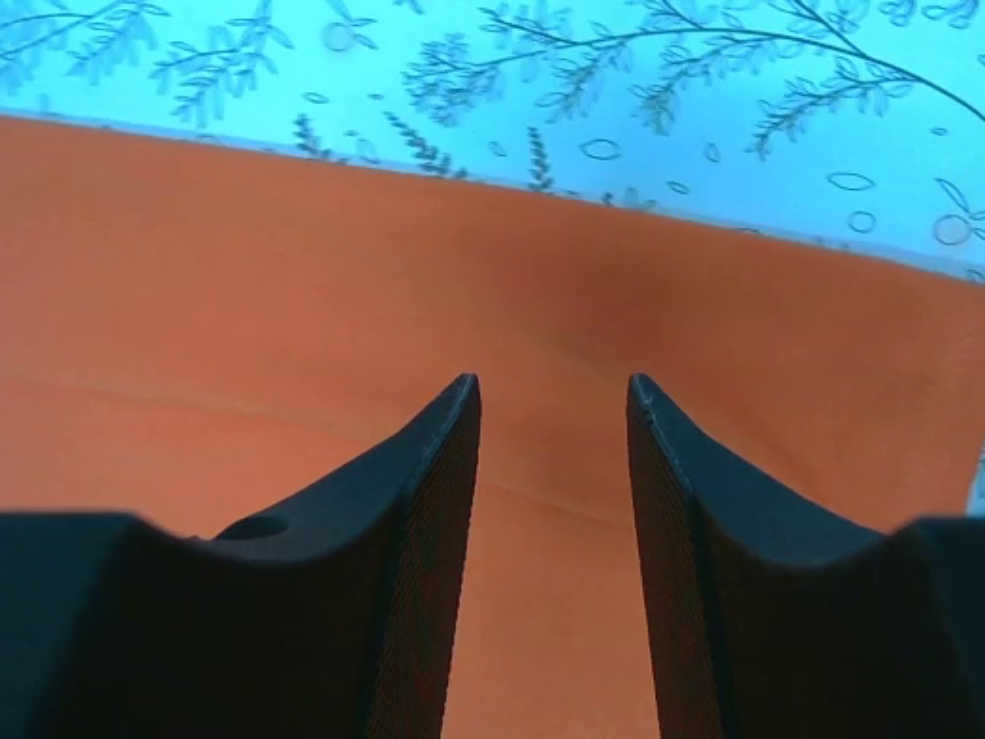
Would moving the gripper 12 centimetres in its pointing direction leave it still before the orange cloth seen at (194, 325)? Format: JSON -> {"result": false}
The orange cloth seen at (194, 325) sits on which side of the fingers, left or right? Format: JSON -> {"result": "left"}
